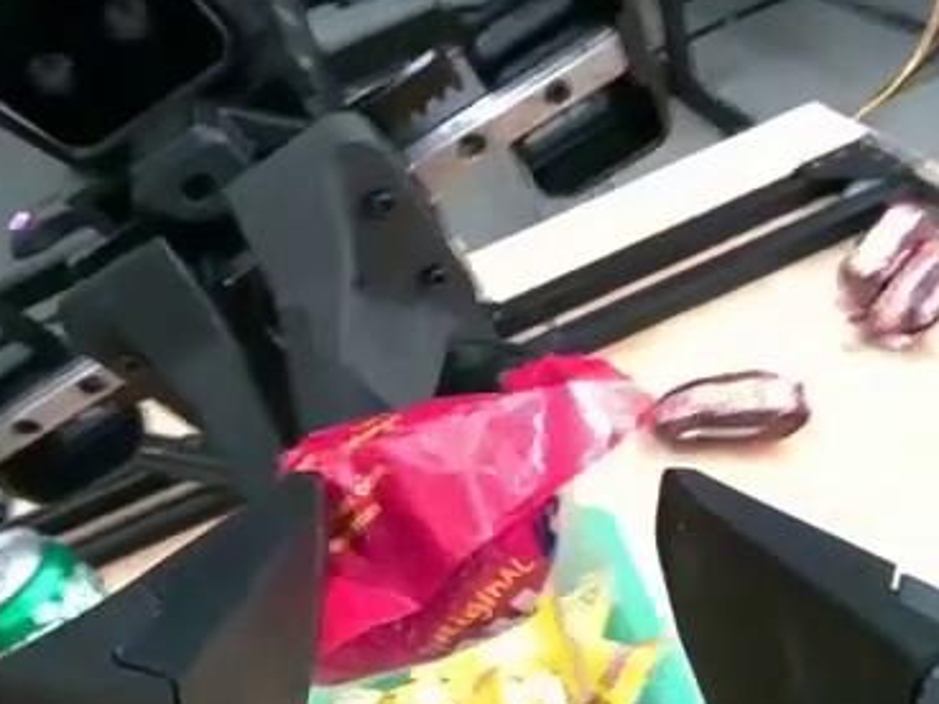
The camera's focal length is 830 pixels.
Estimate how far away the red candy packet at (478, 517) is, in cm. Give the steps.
True span: about 3.0 cm
Opposite edges: (440, 400), (512, 621)
Span in pixels = sqrt((512 - 440)^2 + (621 - 400)^2) = 232 px
Distance = focal length * true span / span in pixels = 830 * 3.0 / 232 = 10.7 cm
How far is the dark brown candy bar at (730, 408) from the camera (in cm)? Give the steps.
True span: about 3.9 cm
Opposite edges: (728, 374), (732, 440)
Span in pixels = sqrt((732 - 728)^2 + (440 - 374)^2) = 66 px
Distance = focal length * true span / span in pixels = 830 * 3.9 / 66 = 49.0 cm
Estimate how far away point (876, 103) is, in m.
2.204
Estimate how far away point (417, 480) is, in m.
0.098
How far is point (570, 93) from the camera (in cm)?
17.4
